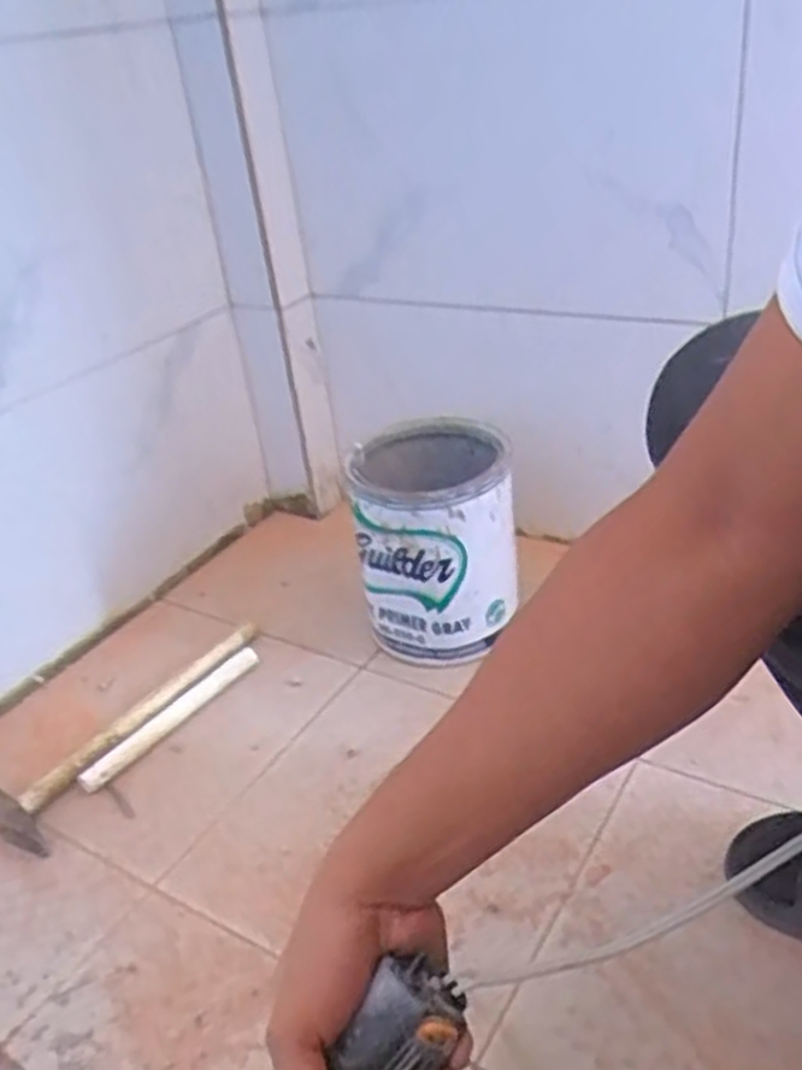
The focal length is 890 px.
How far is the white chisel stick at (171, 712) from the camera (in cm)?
88.7
